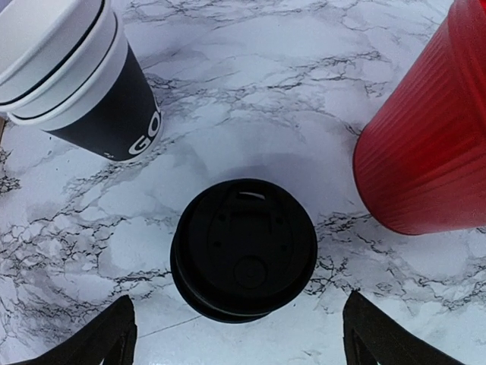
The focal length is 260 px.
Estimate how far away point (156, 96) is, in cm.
22.5
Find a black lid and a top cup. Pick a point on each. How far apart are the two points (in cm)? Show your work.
Black lid: pixel (244, 252), depth ~ 14.3 cm
Top cup: pixel (41, 32), depth ~ 7.1 cm
Difference across the image ~ 12.7 cm
Depth difference = 14.3 - 7.1 = 7.2 cm
Total distance = sqrt(difference across the image**2 + depth difference**2) = sqrt(12.7**2 + 7.2**2) = 14.6 cm
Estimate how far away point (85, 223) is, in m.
0.203
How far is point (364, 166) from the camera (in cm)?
17.1
